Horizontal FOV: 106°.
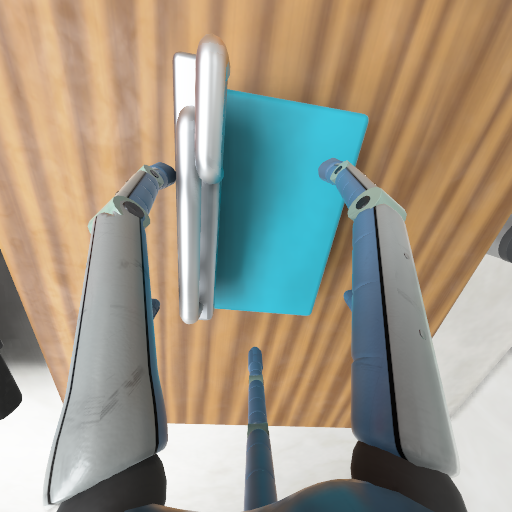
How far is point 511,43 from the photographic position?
21.9 cm

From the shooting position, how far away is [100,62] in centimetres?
21.0

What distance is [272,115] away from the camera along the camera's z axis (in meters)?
0.173

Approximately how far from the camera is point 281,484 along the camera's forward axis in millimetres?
2426

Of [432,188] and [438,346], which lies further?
[438,346]

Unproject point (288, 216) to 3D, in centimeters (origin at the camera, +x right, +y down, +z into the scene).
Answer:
(3.6, -4.4, 21.0)

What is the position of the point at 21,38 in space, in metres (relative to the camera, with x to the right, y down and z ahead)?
(-0.247, -0.229, 0.200)

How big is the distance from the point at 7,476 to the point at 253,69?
13.780 ft

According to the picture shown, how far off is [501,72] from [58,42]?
0.507 metres

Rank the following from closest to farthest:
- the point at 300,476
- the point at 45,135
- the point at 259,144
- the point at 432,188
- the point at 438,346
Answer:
1. the point at 259,144
2. the point at 45,135
3. the point at 432,188
4. the point at 438,346
5. the point at 300,476

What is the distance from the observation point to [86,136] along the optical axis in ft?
0.774

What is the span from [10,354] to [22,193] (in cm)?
207.8

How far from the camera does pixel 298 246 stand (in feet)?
0.734

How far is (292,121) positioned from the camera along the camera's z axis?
176mm

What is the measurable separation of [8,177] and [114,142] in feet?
0.500

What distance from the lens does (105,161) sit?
247 millimetres

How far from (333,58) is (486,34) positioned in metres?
0.174

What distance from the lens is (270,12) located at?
201 mm

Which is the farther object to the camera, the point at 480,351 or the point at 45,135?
the point at 480,351

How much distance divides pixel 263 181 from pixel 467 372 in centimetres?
269.9

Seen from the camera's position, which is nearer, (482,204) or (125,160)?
(125,160)

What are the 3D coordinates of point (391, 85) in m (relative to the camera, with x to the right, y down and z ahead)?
(0.163, -0.206, 0.229)

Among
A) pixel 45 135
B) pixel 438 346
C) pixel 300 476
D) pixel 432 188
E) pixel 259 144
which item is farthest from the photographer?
pixel 300 476
